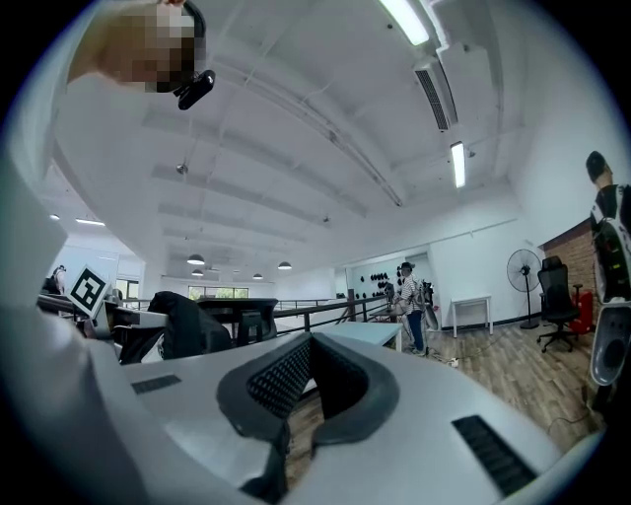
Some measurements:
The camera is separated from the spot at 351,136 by 1.9 m.
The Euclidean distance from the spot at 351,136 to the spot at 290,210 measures 2.7 m.
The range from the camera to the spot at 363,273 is 5.9 m.
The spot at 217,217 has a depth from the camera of 4.1 m.
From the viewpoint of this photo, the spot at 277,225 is 5.1 m away.
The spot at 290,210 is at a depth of 4.2 m.
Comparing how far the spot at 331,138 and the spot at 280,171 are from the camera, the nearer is the spot at 331,138.
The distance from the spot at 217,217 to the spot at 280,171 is 2.8 m.
